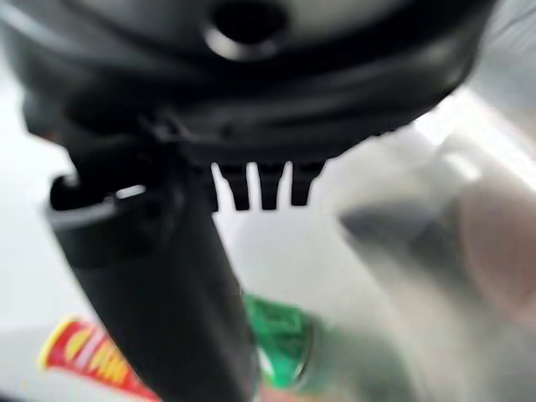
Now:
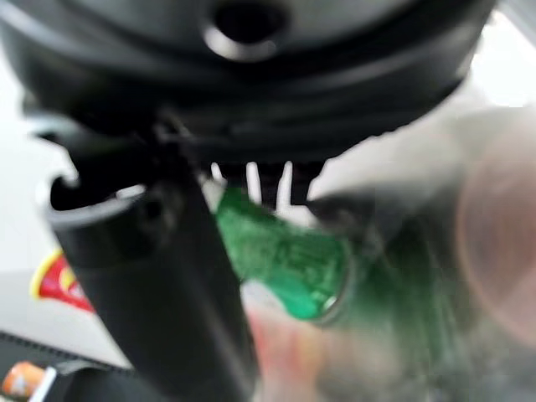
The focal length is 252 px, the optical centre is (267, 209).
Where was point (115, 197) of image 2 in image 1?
on the gripper
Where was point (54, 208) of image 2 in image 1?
on the gripper
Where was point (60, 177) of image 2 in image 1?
on the gripper
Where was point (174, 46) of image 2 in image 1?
on the gripper
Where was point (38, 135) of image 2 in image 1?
on the gripper
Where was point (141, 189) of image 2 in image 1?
on the gripper
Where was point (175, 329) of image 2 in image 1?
on the gripper
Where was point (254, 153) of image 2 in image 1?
on the gripper
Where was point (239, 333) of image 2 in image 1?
on the gripper
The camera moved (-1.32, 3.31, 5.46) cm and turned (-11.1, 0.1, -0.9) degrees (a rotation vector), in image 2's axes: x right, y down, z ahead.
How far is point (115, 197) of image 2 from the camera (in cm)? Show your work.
Match in image 1: it moves with the camera, so can't triangulate
Estimated depth: about 5.6 cm
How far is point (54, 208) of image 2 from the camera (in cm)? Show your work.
Match in image 1: it moves with the camera, so can't triangulate
Estimated depth: about 4.9 cm
